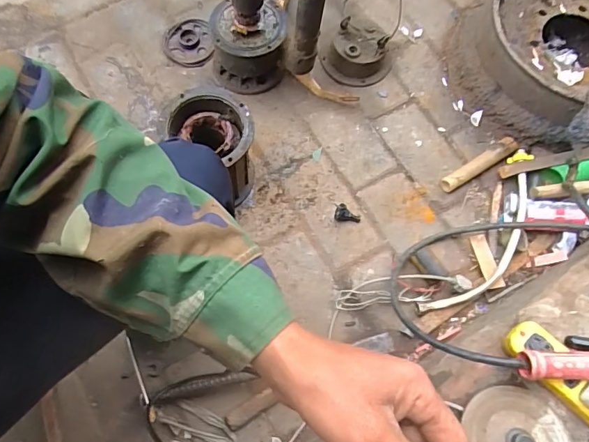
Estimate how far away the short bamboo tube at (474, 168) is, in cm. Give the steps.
Edge pixels: (442, 190), (515, 141)
Actual size ≈ 18.5 cm
Apparent size = √((515 − 442)² + (190 − 141)²) = 88 px
Focal length ≈ 440 px
Distance from the camera = focal length × actual size ÷ apparent size = 440 × 18.5 ÷ 88 = 92.5 cm
